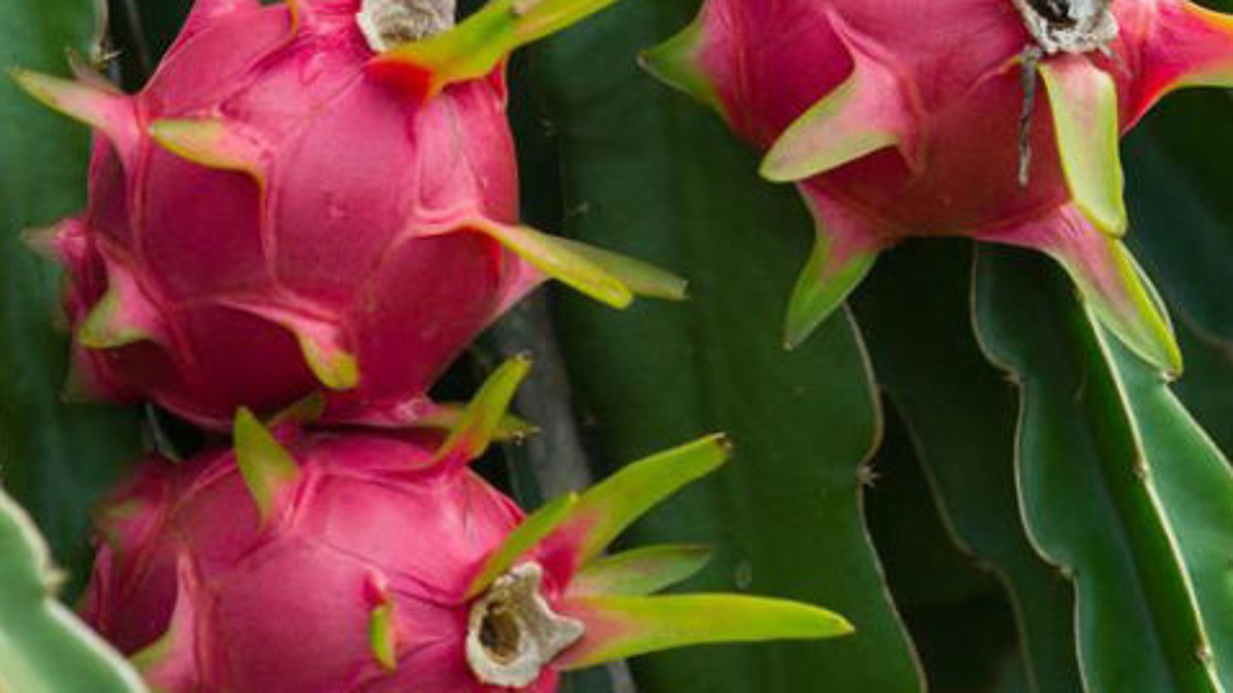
From the viewpoint of this photo, the pitaya fruit at [402, 640] is 87 cm away.
